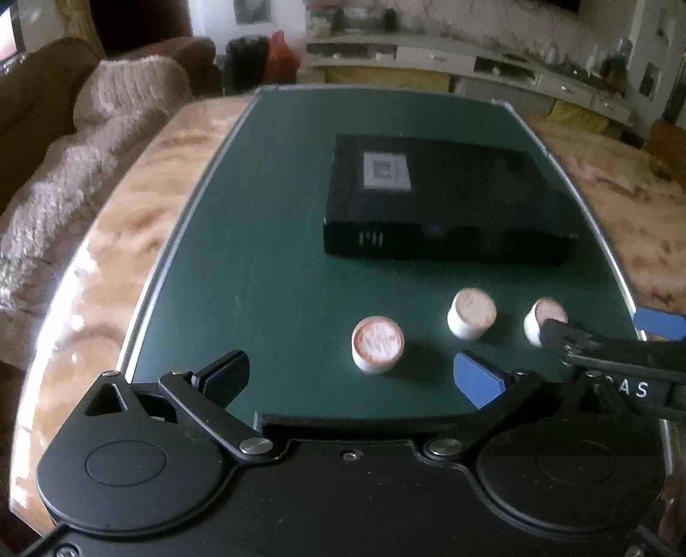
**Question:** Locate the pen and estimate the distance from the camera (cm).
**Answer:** no pen in view

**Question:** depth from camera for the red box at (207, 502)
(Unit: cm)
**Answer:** not found

